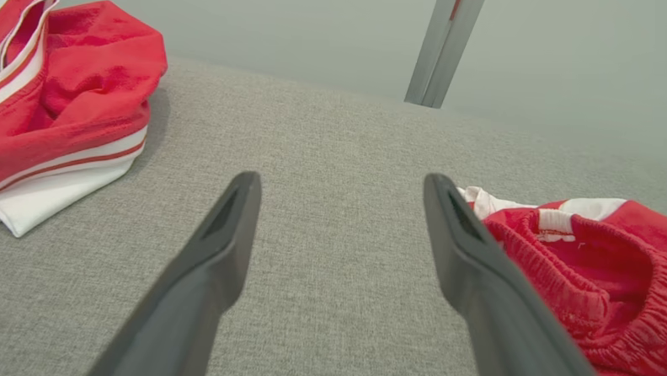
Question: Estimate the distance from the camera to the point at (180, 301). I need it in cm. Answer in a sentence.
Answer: Looking through the camera, the point at (180, 301) is about 6.9 cm away.

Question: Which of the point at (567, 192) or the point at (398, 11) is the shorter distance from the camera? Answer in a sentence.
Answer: Comparing the point at (567, 192) and the point at (398, 11), the smaller distance from the camera belongs to the point at (567, 192).

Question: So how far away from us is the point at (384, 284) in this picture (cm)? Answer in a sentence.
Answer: The point at (384, 284) is at a depth of 23.9 cm.

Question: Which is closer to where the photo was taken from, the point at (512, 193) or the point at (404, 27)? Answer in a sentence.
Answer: Comparing how far the point at (512, 193) and the point at (404, 27) are from the camera, the nearer is the point at (512, 193).

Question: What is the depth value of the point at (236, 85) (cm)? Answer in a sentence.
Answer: From the look of it, the point at (236, 85) is 40.7 cm from the camera.

